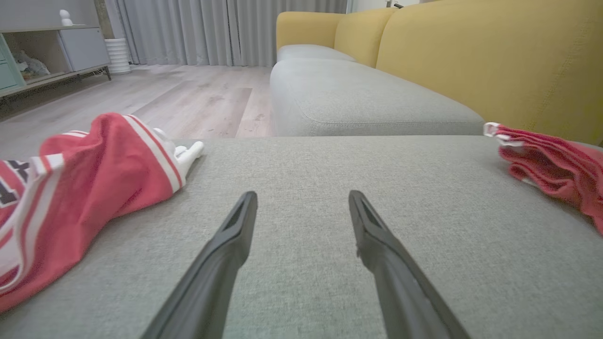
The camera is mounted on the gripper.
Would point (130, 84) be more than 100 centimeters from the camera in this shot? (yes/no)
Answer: yes
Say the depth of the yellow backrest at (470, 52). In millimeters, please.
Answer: 749 millimeters
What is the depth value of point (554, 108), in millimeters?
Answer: 544 millimeters
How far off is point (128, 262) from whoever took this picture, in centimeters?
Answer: 15.7 centimeters
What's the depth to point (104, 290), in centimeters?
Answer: 14.0 centimeters
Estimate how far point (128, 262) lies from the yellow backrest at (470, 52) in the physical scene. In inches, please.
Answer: 40.6 inches
